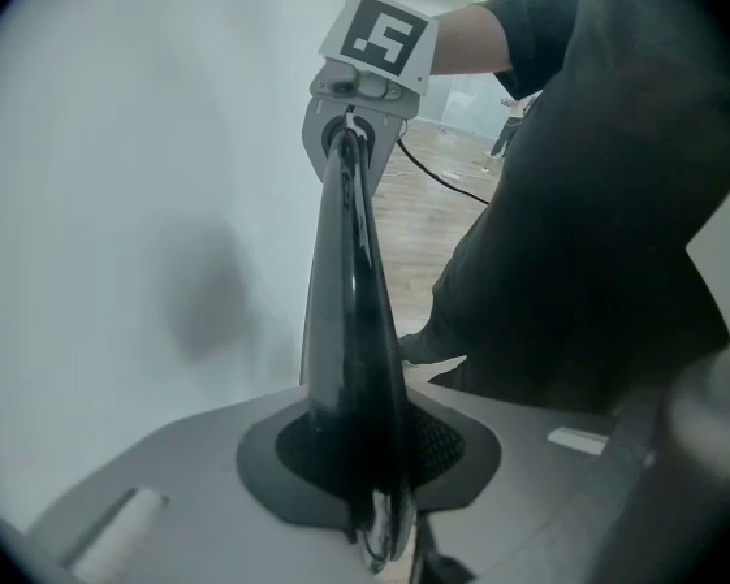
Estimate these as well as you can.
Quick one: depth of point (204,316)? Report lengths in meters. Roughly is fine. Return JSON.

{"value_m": 0.25}

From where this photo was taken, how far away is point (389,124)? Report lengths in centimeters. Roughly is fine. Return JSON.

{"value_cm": 16}

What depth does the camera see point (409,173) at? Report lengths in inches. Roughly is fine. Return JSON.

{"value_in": 77}

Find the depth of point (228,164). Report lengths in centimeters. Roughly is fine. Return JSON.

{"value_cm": 24}

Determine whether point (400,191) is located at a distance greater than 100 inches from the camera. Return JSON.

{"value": false}

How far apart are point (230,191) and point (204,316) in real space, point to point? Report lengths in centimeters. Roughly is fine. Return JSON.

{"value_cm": 21}

